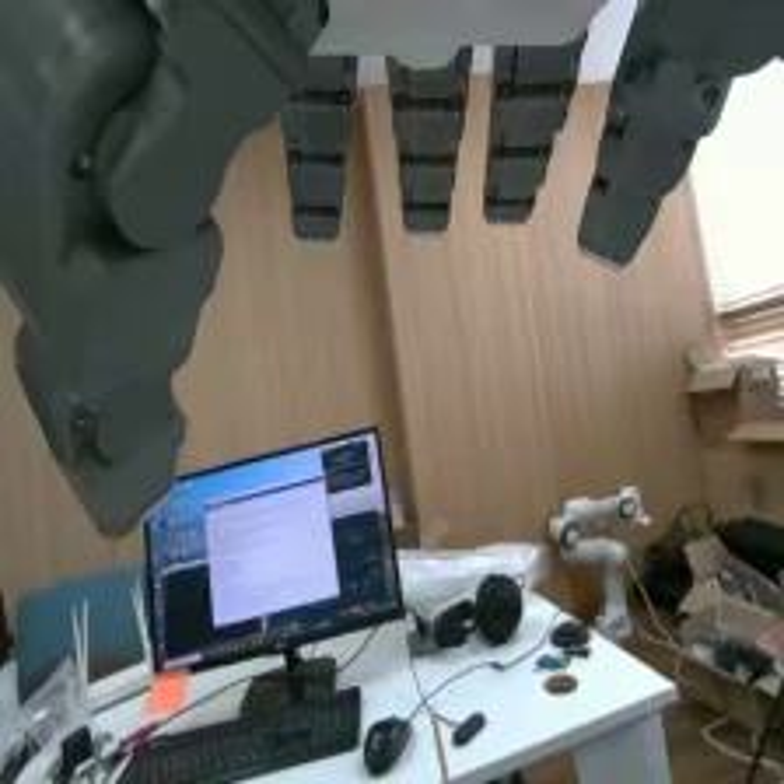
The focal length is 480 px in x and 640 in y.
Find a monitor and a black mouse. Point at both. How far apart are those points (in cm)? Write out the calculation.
Monitor: pixel (288, 551), depth ~ 104.8 cm
Black mouse: pixel (386, 740), depth ~ 75.4 cm
Gap across the image ~ 26.8 cm
Depth gap = 104.8 - 75.4 = 29.4 cm
Straight-line distance = sqrt(gap across the image**2 + depth gap**2) = sqrt(26.8**2 + 29.4**2) = 39.8 cm
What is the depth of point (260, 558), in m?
1.045
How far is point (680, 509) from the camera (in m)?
2.965
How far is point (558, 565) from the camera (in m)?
2.717
